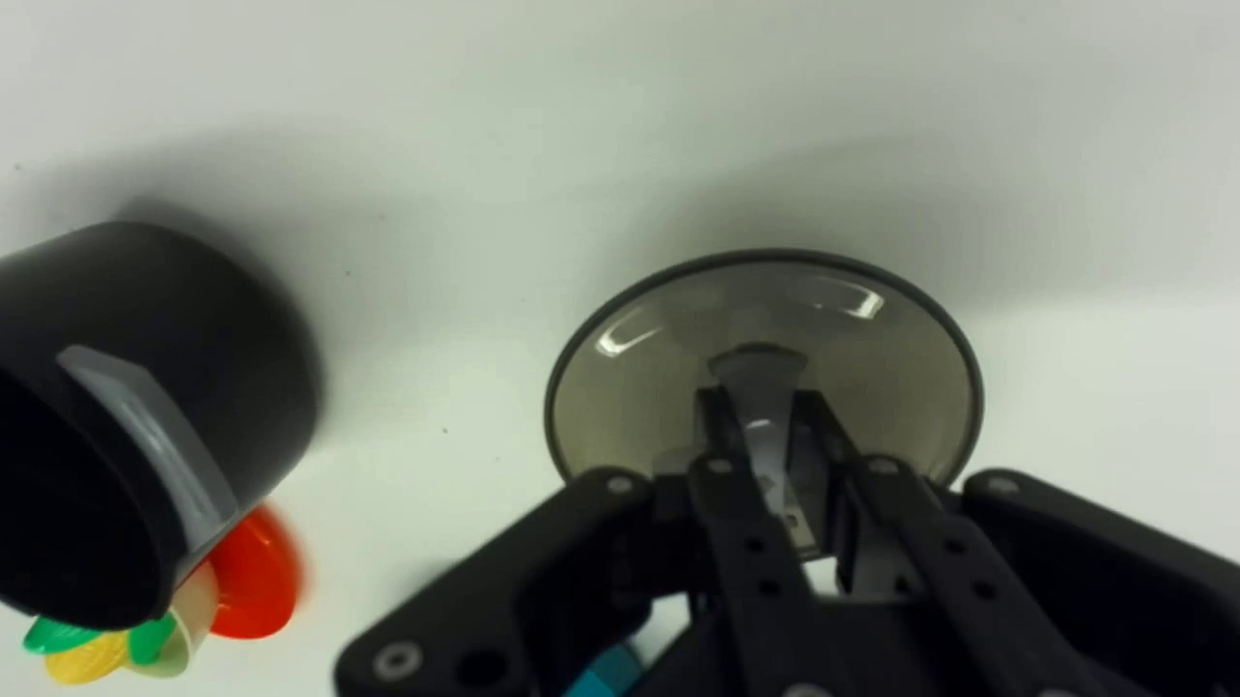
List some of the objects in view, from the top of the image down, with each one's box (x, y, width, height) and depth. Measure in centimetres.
- black pot: [0, 223, 317, 406]; 17.7 cm
- red plastic object: [206, 505, 96, 134]; 31.2 cm

